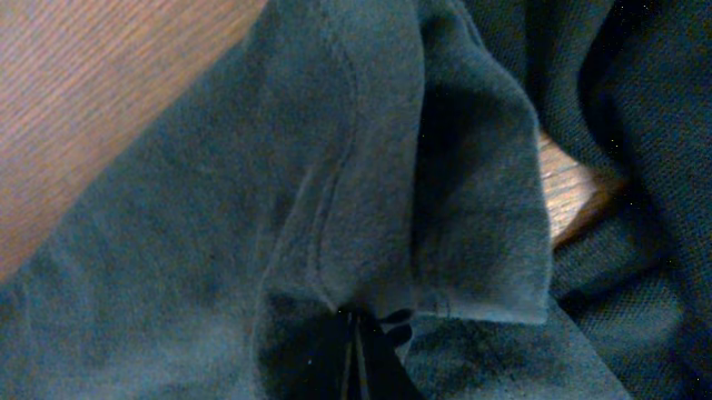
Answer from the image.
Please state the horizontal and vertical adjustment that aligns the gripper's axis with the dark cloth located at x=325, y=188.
left by 8 millimetres, up by 30 millimetres
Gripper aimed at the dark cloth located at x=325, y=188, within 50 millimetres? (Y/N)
Y
